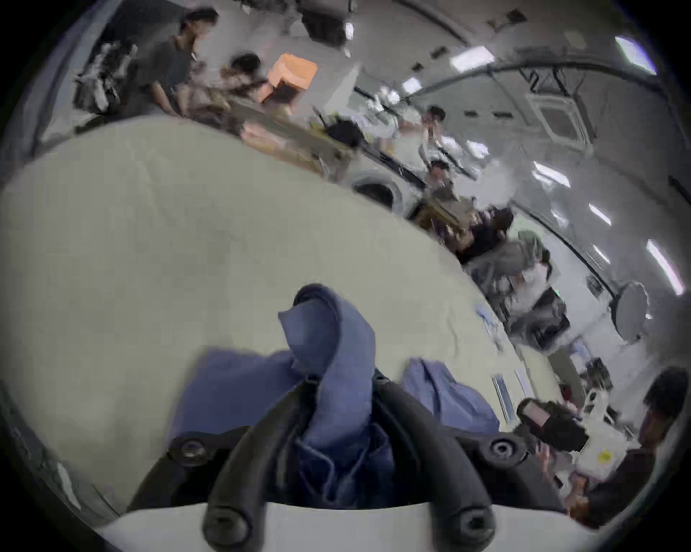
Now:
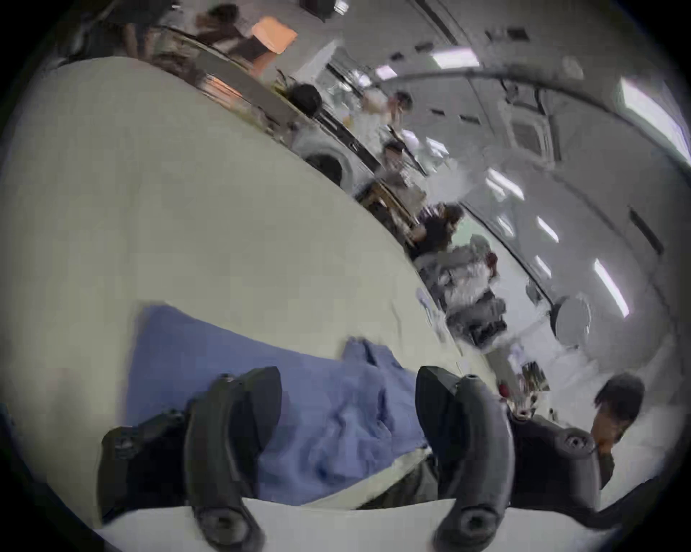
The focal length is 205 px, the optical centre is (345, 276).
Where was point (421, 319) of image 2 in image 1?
[479, 331]
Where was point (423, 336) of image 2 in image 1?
[482, 351]
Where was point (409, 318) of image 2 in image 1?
[468, 334]
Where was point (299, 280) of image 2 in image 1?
[359, 309]
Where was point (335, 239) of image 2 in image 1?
[391, 264]
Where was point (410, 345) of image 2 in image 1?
[466, 359]
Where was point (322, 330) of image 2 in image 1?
[382, 354]
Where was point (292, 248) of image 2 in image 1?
[351, 279]
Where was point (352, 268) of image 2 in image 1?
[408, 291]
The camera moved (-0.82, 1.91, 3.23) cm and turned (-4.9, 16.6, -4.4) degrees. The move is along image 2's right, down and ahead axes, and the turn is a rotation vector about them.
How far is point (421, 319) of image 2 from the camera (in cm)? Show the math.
Match in image 1: (479, 331)
Lens distortion: too large to triangulate
Estimated depth ≈ 72.2 cm
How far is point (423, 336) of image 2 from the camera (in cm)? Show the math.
Match in image 1: (482, 351)
Lens distortion: too large to triangulate
Estimated depth ≈ 62.1 cm
